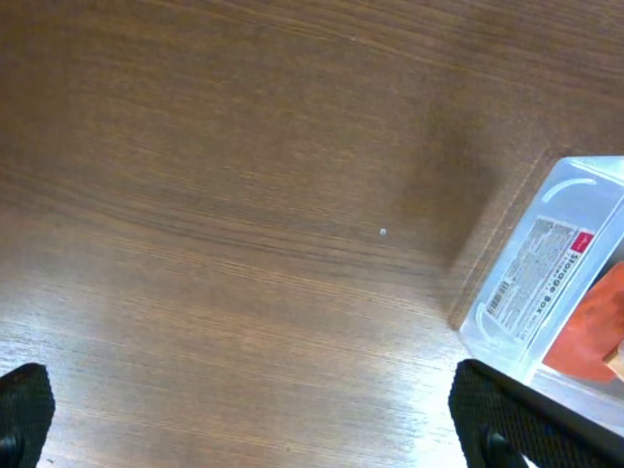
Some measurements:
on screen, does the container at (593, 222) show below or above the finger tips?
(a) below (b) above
(b)
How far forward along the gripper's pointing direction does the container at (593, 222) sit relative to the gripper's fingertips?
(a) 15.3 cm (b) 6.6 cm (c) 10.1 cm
(a)
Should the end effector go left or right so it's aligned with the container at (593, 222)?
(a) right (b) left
(a)
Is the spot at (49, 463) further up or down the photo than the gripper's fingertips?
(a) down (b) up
(a)
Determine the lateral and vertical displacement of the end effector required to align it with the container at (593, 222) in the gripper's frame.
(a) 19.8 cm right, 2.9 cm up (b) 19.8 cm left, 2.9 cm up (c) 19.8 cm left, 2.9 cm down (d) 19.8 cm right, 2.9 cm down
(d)
